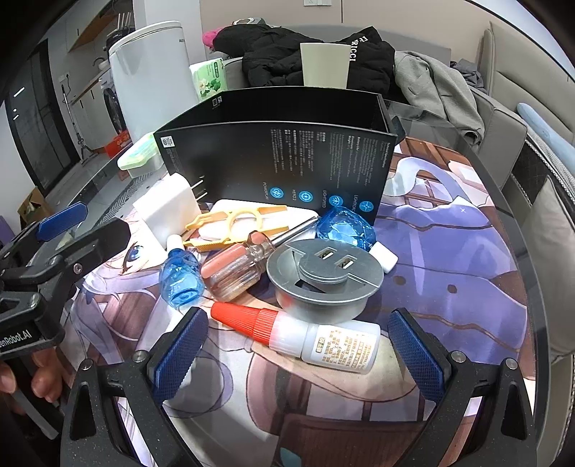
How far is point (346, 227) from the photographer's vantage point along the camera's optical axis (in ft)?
0.47

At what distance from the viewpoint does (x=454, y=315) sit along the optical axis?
11.1 centimetres

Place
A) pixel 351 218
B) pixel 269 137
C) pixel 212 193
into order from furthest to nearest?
pixel 212 193 → pixel 351 218 → pixel 269 137

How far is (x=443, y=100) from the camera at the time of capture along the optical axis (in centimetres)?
52.7

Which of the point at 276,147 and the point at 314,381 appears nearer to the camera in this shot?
the point at 314,381

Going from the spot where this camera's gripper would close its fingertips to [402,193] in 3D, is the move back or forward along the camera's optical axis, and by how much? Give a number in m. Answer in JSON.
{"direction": "forward", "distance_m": 0.052}

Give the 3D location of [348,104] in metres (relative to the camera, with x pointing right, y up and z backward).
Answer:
(0.051, 0.146, -0.184)

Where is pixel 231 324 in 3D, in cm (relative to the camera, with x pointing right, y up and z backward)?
(-3.3, -3.8, -10.3)

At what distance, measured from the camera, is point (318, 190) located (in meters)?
0.14

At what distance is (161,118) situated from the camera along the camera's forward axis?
258 millimetres

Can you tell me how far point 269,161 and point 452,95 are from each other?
84.9 centimetres

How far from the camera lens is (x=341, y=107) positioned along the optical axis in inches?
7.43

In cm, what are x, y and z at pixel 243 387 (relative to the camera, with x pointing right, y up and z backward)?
(-2.8, -7.1, -9.5)

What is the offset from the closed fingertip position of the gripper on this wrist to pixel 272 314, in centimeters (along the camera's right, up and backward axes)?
(-1.3, 0.6, 2.9)

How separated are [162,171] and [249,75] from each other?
74.6 centimetres

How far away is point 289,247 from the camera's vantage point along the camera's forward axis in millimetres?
120

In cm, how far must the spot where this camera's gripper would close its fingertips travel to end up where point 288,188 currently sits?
8.1

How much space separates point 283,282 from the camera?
0.10m

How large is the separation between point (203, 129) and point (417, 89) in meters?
0.78

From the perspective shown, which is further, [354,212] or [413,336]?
[354,212]

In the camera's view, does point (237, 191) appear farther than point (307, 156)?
Yes

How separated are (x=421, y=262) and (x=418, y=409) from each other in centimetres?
9.7

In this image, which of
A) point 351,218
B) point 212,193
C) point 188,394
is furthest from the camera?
point 212,193

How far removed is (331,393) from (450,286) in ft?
0.34

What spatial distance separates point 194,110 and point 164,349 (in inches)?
8.05

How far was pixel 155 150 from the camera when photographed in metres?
0.22

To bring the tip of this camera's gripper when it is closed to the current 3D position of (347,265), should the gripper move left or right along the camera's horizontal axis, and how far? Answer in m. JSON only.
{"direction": "right", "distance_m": 0.024}
